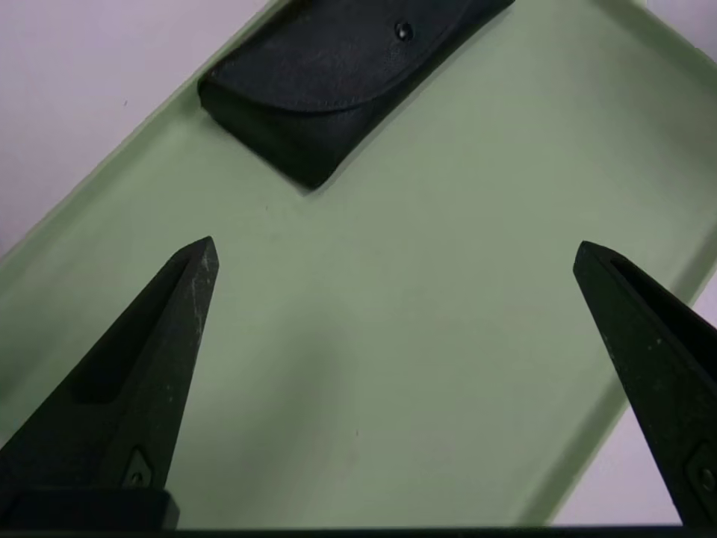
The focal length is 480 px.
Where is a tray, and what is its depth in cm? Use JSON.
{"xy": [408, 400], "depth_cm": 23.2}
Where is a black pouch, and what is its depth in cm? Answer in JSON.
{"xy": [308, 84], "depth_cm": 22.0}
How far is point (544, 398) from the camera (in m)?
0.238
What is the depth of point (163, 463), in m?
0.086
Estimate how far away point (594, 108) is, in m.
0.271
